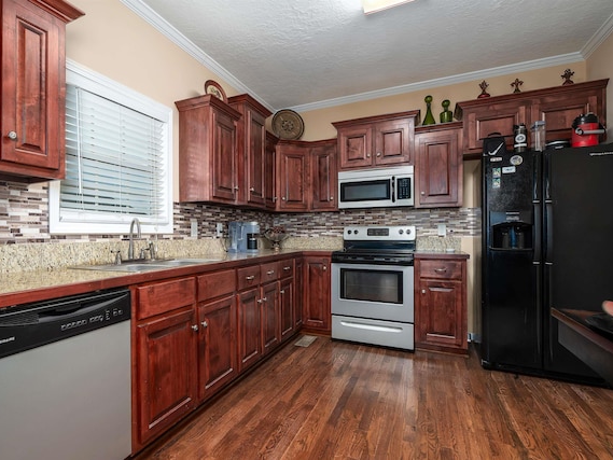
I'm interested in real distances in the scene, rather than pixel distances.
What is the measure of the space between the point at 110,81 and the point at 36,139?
0.89 metres

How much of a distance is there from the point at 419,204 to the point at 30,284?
10.0 ft

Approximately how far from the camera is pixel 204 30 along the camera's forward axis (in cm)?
247

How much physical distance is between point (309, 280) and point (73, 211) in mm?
2180

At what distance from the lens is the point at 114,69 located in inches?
79.7

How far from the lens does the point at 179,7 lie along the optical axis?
220cm

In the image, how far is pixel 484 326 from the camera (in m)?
2.60

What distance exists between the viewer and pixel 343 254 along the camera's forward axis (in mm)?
3135

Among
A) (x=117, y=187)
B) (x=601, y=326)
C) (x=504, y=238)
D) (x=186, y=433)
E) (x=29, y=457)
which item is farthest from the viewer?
(x=504, y=238)

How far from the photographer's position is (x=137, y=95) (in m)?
2.19

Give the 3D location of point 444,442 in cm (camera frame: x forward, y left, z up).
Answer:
(166, -74, -115)

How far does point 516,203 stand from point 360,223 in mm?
1611

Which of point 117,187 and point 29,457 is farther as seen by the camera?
point 117,187

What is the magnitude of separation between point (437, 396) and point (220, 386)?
58.7 inches

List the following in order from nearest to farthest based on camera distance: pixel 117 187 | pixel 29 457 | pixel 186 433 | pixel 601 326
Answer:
1. pixel 601 326
2. pixel 29 457
3. pixel 186 433
4. pixel 117 187

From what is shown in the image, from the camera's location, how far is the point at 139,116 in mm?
2235

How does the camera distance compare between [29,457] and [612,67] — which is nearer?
[29,457]

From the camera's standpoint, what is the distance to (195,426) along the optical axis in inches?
69.6

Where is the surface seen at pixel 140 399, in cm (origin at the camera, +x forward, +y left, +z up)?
(146, 80, -82)

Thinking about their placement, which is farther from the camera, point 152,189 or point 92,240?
point 152,189

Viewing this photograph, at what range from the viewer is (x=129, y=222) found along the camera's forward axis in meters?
2.16

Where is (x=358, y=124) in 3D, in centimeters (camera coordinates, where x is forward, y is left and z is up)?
(339, -57, 117)

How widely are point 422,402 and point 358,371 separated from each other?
0.58m
